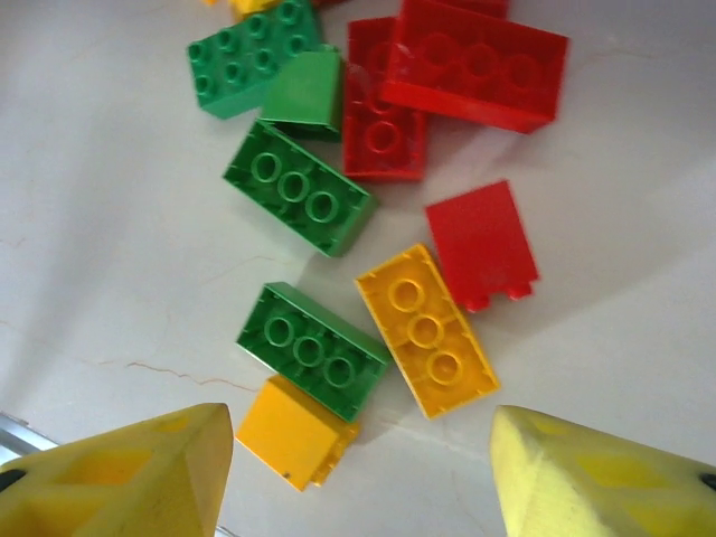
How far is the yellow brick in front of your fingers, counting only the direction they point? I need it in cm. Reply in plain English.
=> 7.8 cm forward.
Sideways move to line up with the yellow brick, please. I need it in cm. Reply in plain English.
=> Roughly 2.6 cm right for the yellow brick.
